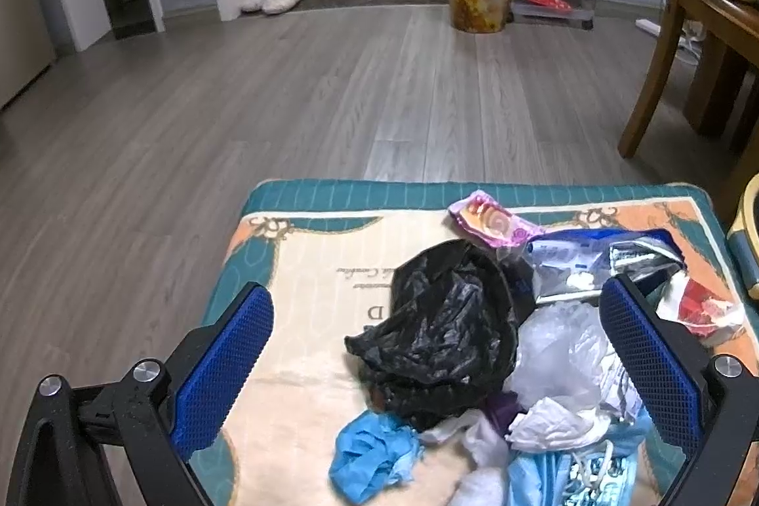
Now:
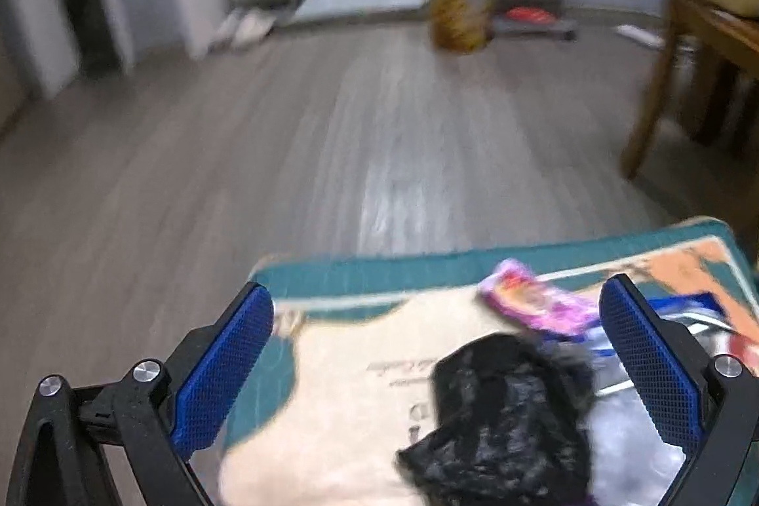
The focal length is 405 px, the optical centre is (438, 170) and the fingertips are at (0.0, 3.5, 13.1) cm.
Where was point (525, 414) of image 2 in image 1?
[463, 309]
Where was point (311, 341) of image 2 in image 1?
[290, 246]
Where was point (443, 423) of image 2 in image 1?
[391, 317]
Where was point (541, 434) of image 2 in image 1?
[475, 328]
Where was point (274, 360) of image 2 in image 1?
[256, 259]
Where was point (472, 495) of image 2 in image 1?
[403, 382]
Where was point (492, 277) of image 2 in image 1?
[461, 202]
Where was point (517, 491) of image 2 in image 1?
[443, 380]
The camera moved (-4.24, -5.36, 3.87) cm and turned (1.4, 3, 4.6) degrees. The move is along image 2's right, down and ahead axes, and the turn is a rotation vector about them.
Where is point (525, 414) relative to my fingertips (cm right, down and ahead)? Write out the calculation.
In image 1: (463, 309)
Lens distortion: too large to triangulate
Estimated depth ≈ 21.1 cm
Right of the camera ≈ 5.3 cm
Down from the camera ≈ 14.9 cm
From the fingertips = (right, down, depth) - fingertips = (5.3, 14.9, 21.1) - (0.0, 3.5, 13.1) = (5.3, 11.4, 8.0) cm
Between the fingers? no
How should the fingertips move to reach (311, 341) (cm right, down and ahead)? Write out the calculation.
In image 1: (290, 246)
Lens distortion: too large to triangulate
Estimated depth ≈ 30.7 cm
Right of the camera ≈ -10.8 cm
Down from the camera ≈ 14.4 cm
From the fingertips = (right, down, depth) - fingertips = (-10.8, 14.4, 30.7) - (0.0, 3.5, 13.1) = (-10.8, 10.9, 17.6) cm
Between the fingers? no
